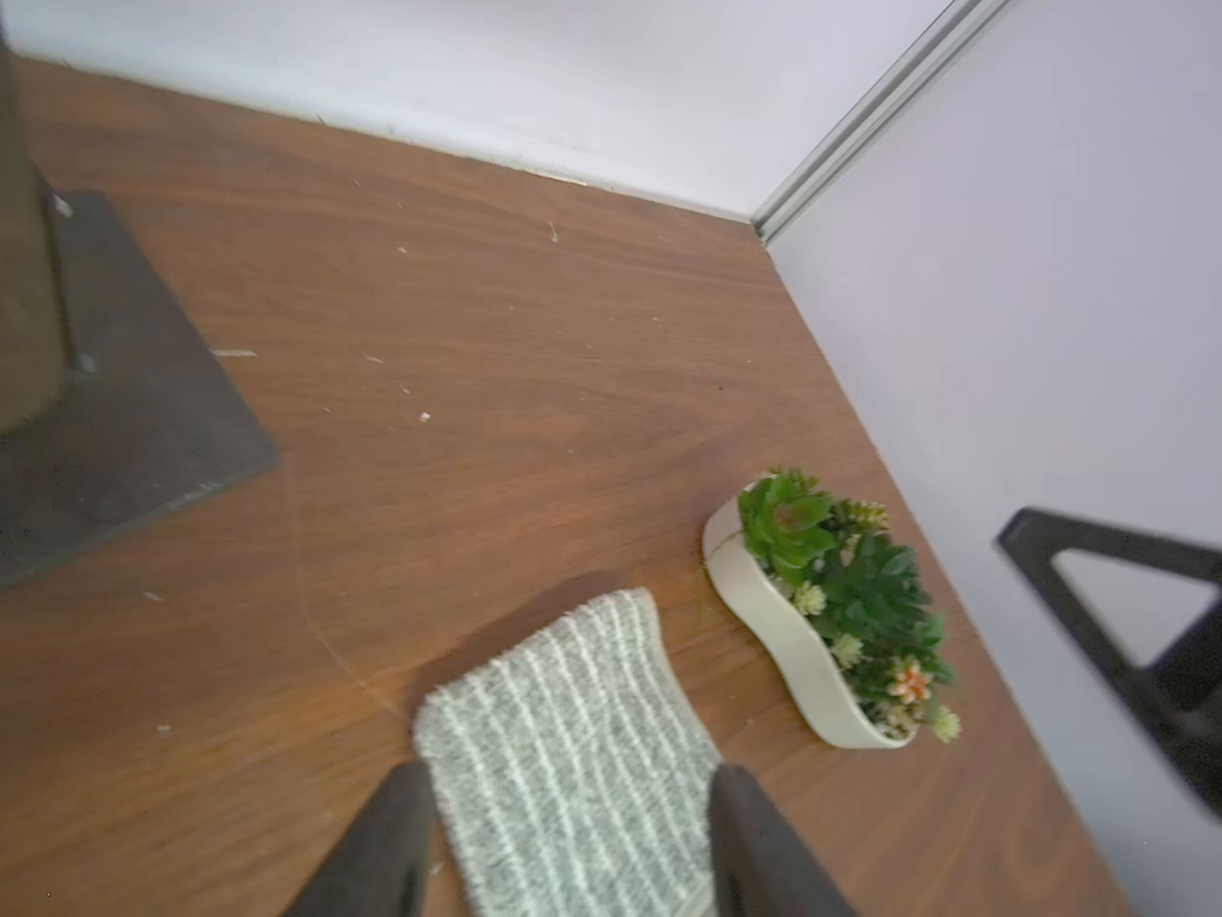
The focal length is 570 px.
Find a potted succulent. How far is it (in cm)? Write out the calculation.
Position in the image: (813, 577)
Opposite edges: (776, 664), (917, 566)
Size in pixels = sqrt((917 - 776)**2 + (664 - 566)**2) = 172 px
Actual size ~ 9.4 cm
Depth = focal length * actual size / size in pixels = 570 * 9.4 / 172 = 31.2 cm
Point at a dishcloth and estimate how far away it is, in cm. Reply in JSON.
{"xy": [566, 746], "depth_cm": 26.0}
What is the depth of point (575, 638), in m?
0.286
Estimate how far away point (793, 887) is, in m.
0.064
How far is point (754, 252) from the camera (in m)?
0.662
